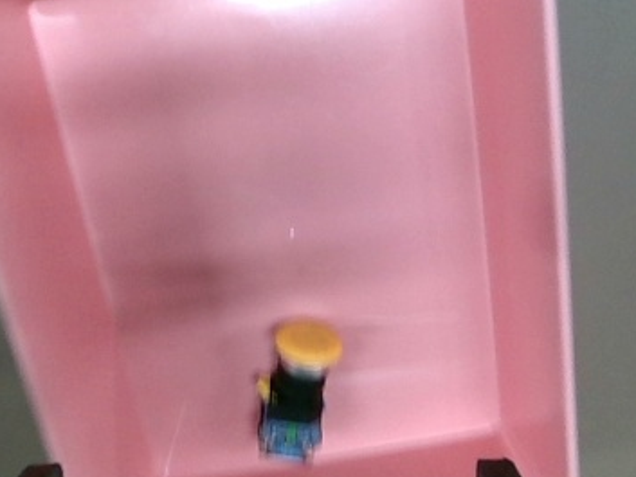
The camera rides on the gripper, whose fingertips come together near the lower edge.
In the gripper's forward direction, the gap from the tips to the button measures 231 mm.
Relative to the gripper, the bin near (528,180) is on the right.
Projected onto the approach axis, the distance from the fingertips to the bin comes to 166 mm.
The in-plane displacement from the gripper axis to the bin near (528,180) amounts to 110 mm to the right and 58 mm up.
